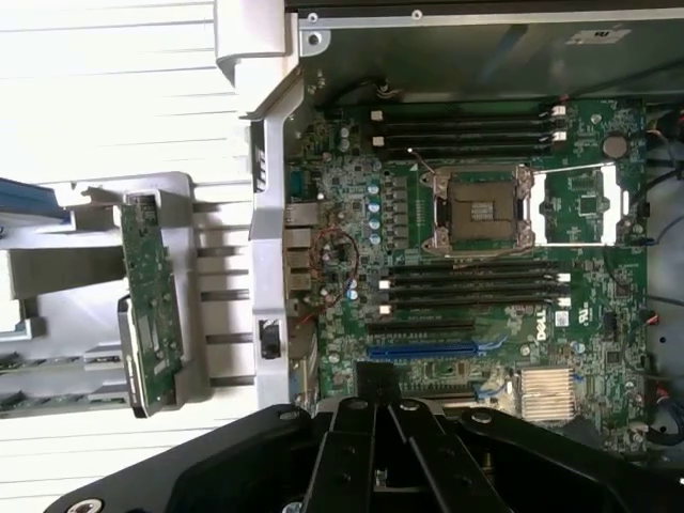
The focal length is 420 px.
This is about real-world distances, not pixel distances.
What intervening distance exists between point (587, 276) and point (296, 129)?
0.272m

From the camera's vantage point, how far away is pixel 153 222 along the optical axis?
331 millimetres

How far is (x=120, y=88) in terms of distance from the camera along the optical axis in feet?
1.233

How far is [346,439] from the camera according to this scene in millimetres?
91

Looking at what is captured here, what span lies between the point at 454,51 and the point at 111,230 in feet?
1.026

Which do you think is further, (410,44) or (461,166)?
(461,166)

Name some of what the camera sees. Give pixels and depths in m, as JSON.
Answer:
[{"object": "tall green card", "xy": [151, 310], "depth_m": 0.318}, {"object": "green motherboard", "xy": [353, 214], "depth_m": 0.357}, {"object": "thin dark-green strip", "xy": [27, 364], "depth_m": 0.373}]

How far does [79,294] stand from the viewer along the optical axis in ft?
1.212

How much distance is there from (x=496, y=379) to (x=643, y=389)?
12.8cm

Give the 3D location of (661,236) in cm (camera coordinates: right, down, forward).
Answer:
(27.1, -2.1, 35.2)

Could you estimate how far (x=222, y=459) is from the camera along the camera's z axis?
0.086 m

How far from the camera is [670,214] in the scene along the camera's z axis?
35.3 cm

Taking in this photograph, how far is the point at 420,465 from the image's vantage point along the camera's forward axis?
82 mm

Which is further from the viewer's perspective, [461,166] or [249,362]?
[249,362]

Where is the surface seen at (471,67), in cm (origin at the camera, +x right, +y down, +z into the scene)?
(8.8, -13.1, 28.2)

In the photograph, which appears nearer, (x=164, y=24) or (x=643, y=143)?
(x=643, y=143)

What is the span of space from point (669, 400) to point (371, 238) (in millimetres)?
295

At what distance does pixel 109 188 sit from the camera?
371 millimetres
